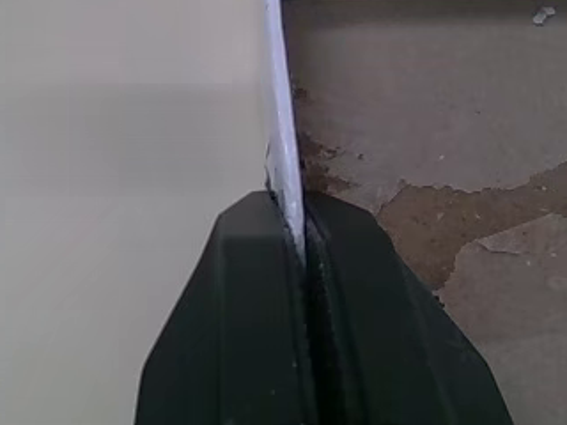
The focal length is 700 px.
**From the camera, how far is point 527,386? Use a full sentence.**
From where the picture was taken, point 527,386 is about 4 inches away.

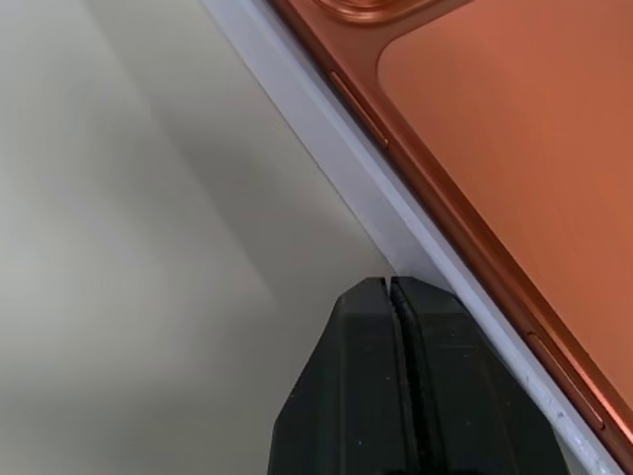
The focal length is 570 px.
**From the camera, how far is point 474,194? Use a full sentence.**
From where the picture was taken, point 474,194 is about 3 inches away.

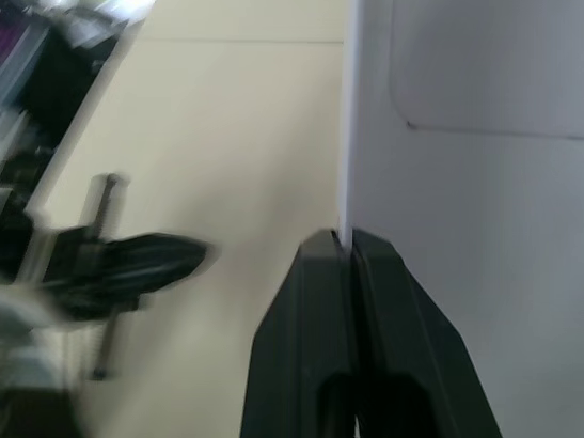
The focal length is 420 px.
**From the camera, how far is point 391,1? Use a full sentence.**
From where the picture was taken, point 391,1 is about 4 inches away.

